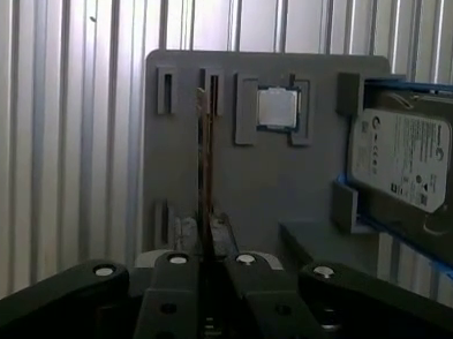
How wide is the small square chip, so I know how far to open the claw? 1.3 inches
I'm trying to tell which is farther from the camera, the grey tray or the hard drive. The grey tray
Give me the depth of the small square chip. 14.6 inches
